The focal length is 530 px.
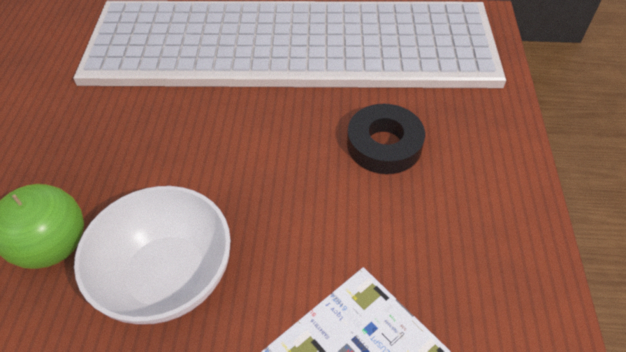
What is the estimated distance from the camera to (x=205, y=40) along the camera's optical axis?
561 mm

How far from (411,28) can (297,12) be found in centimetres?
12.8

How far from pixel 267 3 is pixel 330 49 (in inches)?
4.20

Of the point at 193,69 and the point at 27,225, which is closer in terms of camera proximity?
the point at 27,225

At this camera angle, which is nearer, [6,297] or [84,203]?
[6,297]

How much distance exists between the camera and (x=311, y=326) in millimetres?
388

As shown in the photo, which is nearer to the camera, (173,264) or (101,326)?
(101,326)

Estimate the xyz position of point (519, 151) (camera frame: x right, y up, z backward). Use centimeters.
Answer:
(19.0, 2.3, -48.7)

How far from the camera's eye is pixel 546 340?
38.0 centimetres

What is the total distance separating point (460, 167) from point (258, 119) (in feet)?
0.64

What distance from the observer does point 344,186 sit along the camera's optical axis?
465 mm

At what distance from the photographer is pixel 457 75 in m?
0.53

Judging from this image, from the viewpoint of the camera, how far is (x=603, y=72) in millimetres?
1837

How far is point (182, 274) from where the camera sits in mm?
410

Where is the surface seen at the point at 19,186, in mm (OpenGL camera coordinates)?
(-260, -9, -468)

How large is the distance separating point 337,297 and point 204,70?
273 millimetres

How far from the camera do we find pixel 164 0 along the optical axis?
0.63m

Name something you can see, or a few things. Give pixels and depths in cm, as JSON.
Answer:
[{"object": "bowl", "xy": [153, 255], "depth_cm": 42.0}, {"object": "keyboard", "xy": [292, 45], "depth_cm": 55.6}]
